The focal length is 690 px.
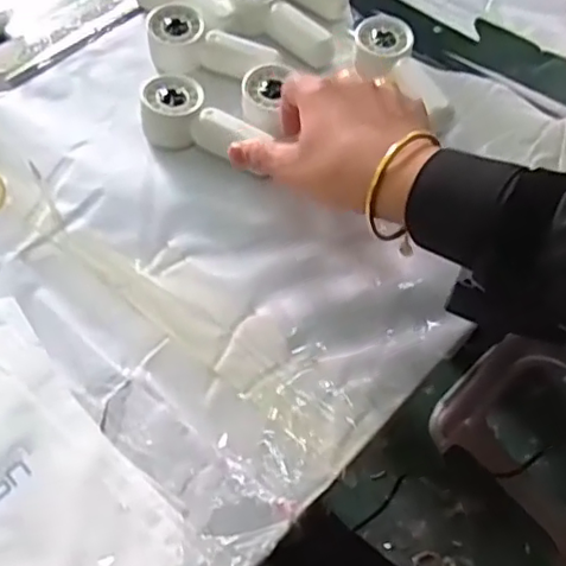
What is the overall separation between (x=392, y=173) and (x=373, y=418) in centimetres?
14.8

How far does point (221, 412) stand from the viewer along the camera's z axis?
0.41 metres

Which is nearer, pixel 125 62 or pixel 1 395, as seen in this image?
pixel 1 395

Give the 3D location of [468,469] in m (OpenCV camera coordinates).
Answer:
(0.309, 0.311, 1.133)

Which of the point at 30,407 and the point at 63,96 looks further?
the point at 63,96

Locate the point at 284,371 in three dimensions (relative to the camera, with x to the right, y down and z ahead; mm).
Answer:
(1, 56, 428)

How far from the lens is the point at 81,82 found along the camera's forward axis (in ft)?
1.84

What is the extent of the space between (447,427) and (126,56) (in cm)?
78.3

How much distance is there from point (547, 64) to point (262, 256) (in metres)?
0.39

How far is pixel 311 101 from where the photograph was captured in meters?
0.43

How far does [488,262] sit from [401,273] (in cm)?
11.4

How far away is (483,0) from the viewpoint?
25.39 inches

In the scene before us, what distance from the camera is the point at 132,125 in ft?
1.77

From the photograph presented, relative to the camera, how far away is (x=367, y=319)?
1.474 feet

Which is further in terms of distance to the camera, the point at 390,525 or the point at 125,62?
the point at 390,525

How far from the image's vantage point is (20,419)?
40.0cm

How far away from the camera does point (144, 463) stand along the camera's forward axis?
38.9cm

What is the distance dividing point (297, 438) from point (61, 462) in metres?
0.14

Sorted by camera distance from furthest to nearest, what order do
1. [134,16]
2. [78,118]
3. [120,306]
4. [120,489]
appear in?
[134,16] > [78,118] > [120,306] > [120,489]

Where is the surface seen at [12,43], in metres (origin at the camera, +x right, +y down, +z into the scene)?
(-0.235, -0.209, 0.610)

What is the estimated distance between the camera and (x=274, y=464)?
39.3 cm

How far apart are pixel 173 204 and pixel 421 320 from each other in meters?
0.19

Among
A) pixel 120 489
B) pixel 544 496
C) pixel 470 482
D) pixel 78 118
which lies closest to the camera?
pixel 120 489
